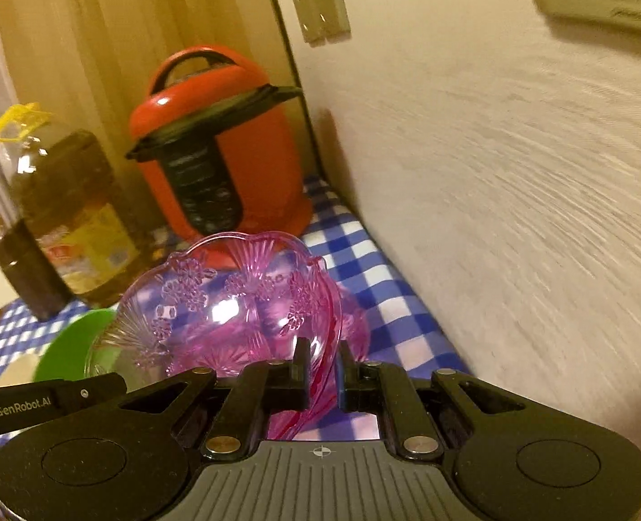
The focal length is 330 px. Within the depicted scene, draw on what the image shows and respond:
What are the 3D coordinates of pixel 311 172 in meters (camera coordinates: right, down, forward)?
(-0.017, -0.170, 0.640)

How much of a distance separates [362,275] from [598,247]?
308mm

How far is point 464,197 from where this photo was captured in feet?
0.597

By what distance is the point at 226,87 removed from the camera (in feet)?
1.162

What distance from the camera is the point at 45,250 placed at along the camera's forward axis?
0.375 m

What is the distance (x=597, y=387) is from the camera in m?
0.103

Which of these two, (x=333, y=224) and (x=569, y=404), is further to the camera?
(x=333, y=224)

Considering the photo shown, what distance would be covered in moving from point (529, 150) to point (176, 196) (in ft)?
1.167

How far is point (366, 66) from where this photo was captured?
0.243m

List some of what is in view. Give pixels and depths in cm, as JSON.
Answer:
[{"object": "pink plate", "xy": [232, 307], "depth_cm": 21.8}]

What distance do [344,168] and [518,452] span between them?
1.356 feet

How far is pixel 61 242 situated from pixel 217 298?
342mm

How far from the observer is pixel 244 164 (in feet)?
1.215

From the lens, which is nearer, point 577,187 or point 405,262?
point 577,187

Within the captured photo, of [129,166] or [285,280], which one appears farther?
[129,166]

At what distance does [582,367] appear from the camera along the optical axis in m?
0.113

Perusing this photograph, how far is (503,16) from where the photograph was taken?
0.092m

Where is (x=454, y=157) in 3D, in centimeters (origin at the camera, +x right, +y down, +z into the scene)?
(7.7, -6.0, 17.8)
